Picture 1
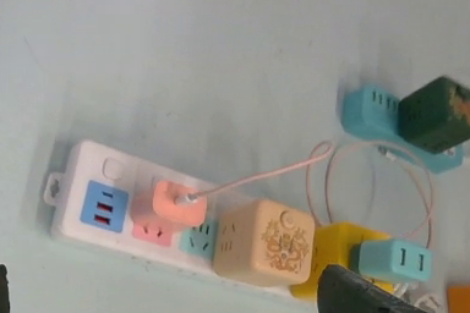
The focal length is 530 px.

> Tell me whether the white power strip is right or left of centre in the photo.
left
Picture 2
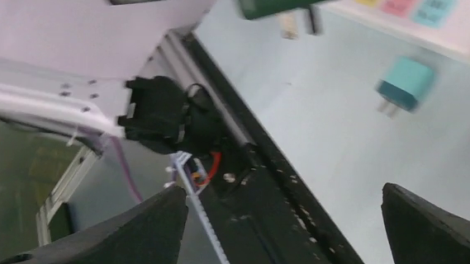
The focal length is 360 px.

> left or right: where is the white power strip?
right
